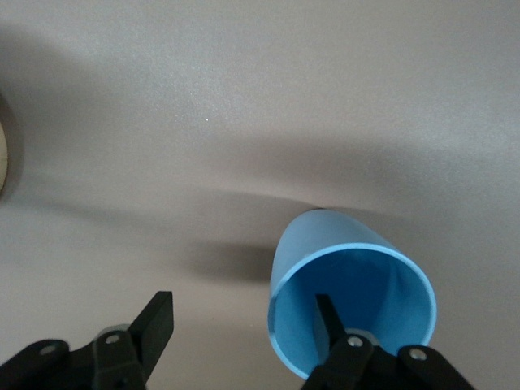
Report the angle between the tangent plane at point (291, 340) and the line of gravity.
Around 1°

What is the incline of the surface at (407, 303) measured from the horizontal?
Around 87°

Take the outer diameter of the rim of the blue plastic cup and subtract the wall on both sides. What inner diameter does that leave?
Around 72 mm

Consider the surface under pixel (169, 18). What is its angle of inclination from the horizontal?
Around 0°

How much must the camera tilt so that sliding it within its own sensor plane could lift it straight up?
Around 77°

